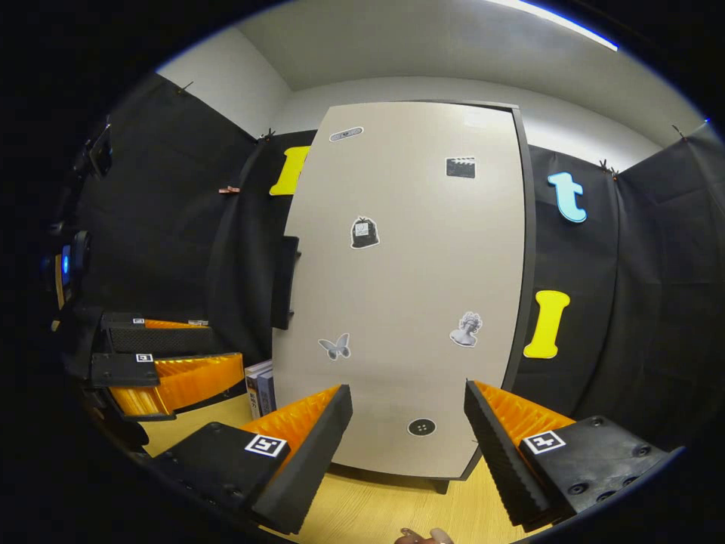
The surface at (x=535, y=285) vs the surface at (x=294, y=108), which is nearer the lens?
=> Looking at the surface at (x=535, y=285) and the surface at (x=294, y=108), what sits nearer the lens is the surface at (x=535, y=285).
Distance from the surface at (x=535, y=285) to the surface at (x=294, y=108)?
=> The real-world distance between the surface at (x=294, y=108) and the surface at (x=535, y=285) is approximately 2005 millimeters.
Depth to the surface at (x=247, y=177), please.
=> The distance between the lens and the surface at (x=247, y=177) is 1191 millimeters.
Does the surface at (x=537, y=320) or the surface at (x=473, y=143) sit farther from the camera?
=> Of the surface at (x=537, y=320) and the surface at (x=473, y=143), the one with the larger depth is the surface at (x=537, y=320).
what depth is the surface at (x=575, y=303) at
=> From the viewpoint of this photo, the surface at (x=575, y=303) is 734 millimeters away.
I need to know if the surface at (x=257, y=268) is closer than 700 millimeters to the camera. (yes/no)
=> no
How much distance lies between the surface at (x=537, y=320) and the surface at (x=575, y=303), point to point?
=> The vector from the surface at (x=537, y=320) to the surface at (x=575, y=303) has a length of 212 millimeters.
